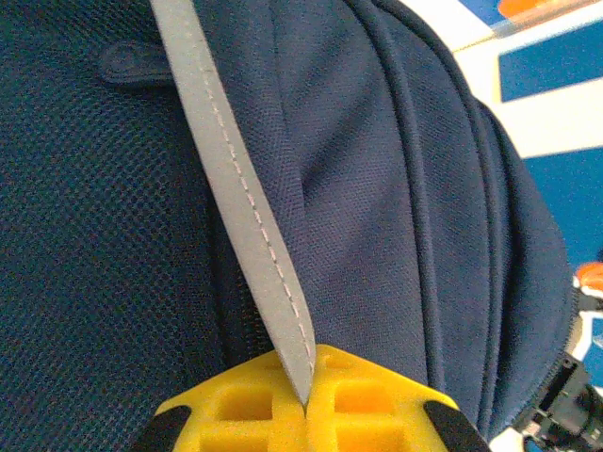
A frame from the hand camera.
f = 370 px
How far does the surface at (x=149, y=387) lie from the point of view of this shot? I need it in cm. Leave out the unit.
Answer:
8.3
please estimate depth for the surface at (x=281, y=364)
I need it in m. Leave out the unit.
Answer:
0.080
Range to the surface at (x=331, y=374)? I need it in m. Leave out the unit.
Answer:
0.074
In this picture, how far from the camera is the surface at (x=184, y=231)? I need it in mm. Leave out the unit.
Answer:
82
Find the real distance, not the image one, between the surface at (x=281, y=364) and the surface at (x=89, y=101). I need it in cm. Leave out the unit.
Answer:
7.1
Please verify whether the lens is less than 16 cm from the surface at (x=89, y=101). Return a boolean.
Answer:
true
